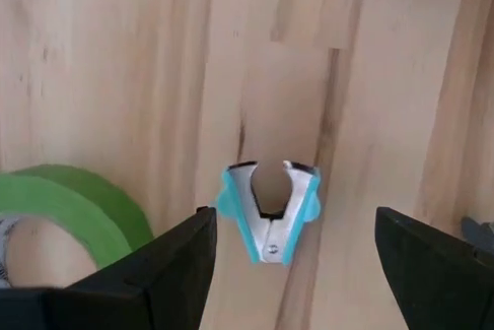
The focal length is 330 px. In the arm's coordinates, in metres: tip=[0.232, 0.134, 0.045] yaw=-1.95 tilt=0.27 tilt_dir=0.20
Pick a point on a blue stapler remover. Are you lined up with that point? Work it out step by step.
Blue stapler remover: at (273, 242)
Where the gripper would land: (305, 200)
Error right in the image ≈ -0.015 m
Error up in the image ≈ -0.023 m
Image right, in the arm's axes = (cos(yaw), sin(yaw)) = (cos(-1.95), sin(-1.95)) = (-0.370, -0.929)
Image up, in the arm's axes = (-sin(yaw), cos(yaw)) = (0.929, -0.370)
Move = error right · image right + error up · image up = -0.015 · (-0.370, -0.929) + (-0.023) · (0.929, -0.370) = (-0.016, 0.022) m
Goal = tip + move = (0.232, 0.134) + (-0.016, 0.022) = (0.216, 0.156) m
Length of the move = √((-0.016)² + 0.022²) = 0.027 m
Lined up (within 0.02 m)? 0.027 ≥ 0.02, so no
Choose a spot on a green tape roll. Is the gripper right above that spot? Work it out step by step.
Green tape roll: at (33, 225)
Where the gripper would land: (305, 200)
Error right in the image ≈ -0.157 m
Error up in the image ≈ -0.024 m
Image right, in the arm's axes = (cos(yaw), sin(yaw)) = (cos(-1.95), sin(-1.95)) = (-0.370, -0.929)
Image up, in the arm's axes = (-sin(yaw), cos(yaw)) = (0.929, -0.370)
Move = error right · image right + error up · image up = -0.157 · (-0.370, -0.929) + (-0.024) · (0.929, -0.370) = (0.036, 0.155) m
Goal = tip + move = (0.232, 0.134) + (0.036, 0.155) = (0.268, 0.289) m
Length of the move = √(0.036² + 0.155²) = 0.159 m
Lined up (within 0.02 m)? 0.159 ≥ 0.02, so no
